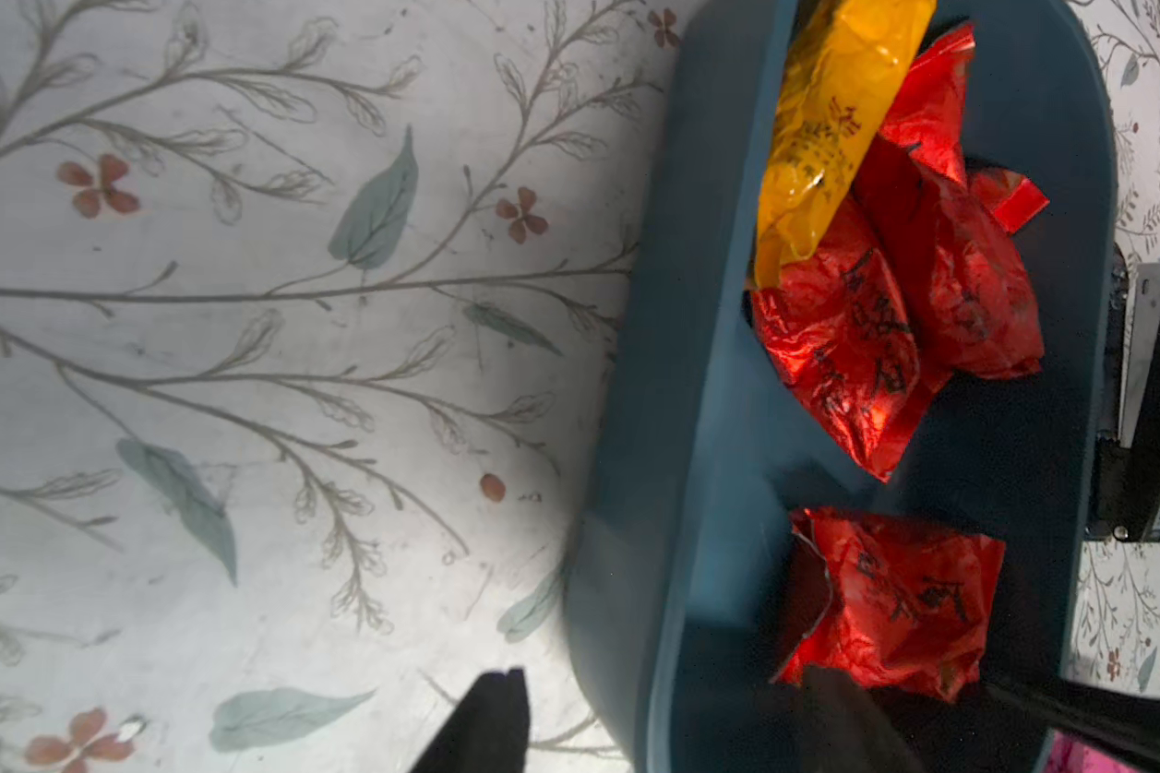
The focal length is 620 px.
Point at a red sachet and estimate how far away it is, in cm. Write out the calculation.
Pixel: (891, 583)
Edge pixels: (787, 593), (988, 616)
Span in the image = √((988 − 787)² + (616 − 593)²) = 202 px
Real span ≈ 6.3 cm
Distance from the camera = focal length × real span ÷ span in the image = 620 × 6.3 ÷ 202 = 19.3 cm
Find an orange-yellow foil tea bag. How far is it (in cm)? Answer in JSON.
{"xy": [855, 48], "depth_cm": 15.1}
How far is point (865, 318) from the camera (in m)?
0.193
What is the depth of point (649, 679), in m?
0.116
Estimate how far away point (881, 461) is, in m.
0.198
